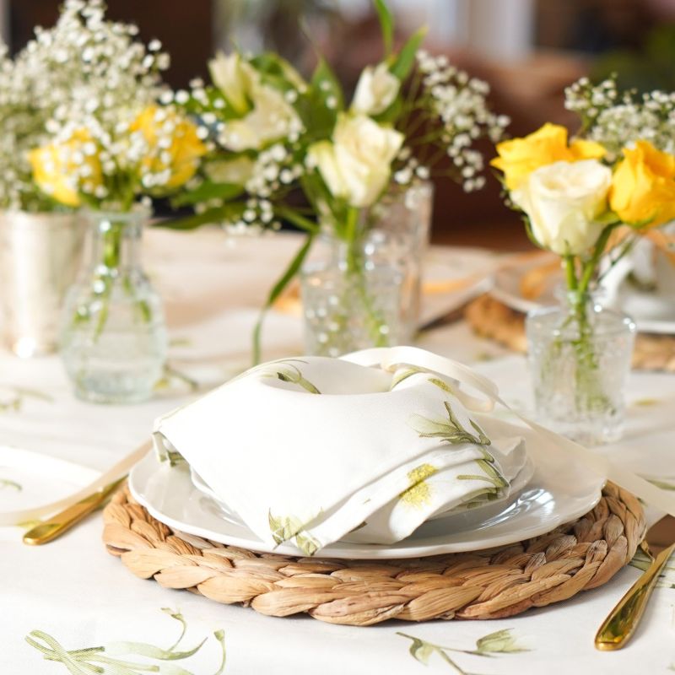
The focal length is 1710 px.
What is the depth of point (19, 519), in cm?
102.3
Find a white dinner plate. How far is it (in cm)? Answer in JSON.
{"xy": [433, 537], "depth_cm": 93.0}
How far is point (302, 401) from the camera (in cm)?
93.3
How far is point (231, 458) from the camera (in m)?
0.919
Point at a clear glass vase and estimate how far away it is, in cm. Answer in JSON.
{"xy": [113, 316], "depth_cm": 130.9}
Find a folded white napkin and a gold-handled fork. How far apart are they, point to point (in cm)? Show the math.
Folded white napkin: at (342, 449), depth ≈ 90.4 cm
Gold-handled fork: at (69, 515), depth ≈ 102.4 cm
Difference in the image plane ≈ 17.0 cm
Depth difference = 102.4 - 90.4 = 12.0 cm
Total distance = √(difference in the image plane² + depth difference²) = √(17.0² + 12.0²) = 20.8 cm
